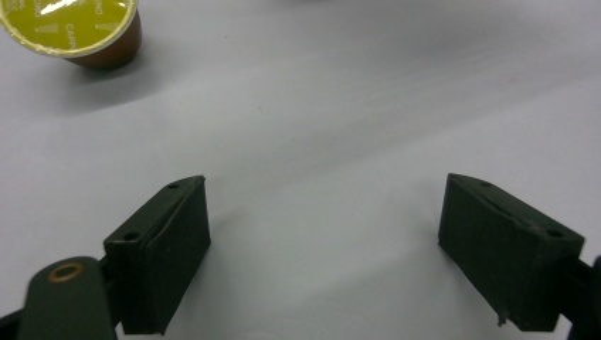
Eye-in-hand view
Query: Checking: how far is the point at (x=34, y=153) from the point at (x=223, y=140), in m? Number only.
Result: 0.075
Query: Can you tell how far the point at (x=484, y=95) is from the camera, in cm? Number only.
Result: 14.3
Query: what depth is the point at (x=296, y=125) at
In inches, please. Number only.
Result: 5.2
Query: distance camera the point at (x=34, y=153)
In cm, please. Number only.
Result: 12.2
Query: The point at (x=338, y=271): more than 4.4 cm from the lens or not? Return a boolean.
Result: True
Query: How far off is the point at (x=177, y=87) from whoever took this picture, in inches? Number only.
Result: 5.7
